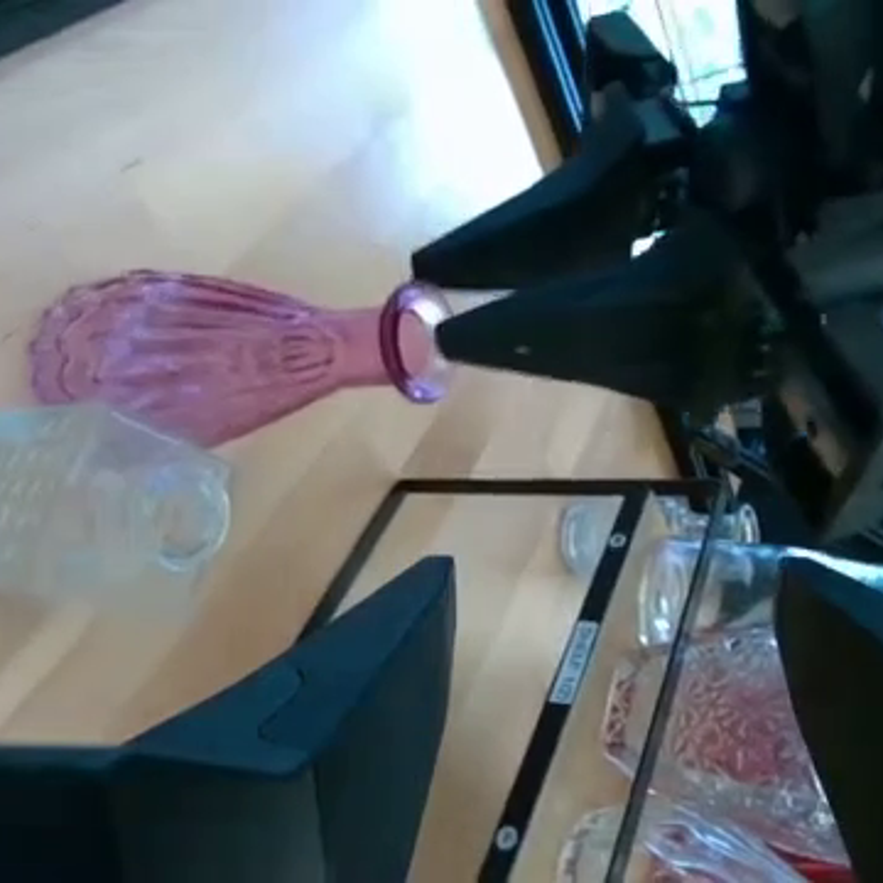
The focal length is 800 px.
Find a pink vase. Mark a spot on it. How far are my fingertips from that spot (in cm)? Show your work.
Where the fingertips would meet: at (612, 589), depth ≈ 11.0 cm
Pink vase: at (207, 354), depth ≈ 24.4 cm
Forward = object depth - fingertip depth = 24.4 - 11.0 = 13.4 cm
Right of the fingertips ≈ -11.2 cm
Down from the fingertips ≈ -4.9 cm
Total distance = √(forward² + right² + down²) = √(13.4² + (-11.2)² + (-4.9)²) = 18.1 cm
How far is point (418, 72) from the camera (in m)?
0.457
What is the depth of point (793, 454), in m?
0.215
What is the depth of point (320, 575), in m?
0.381
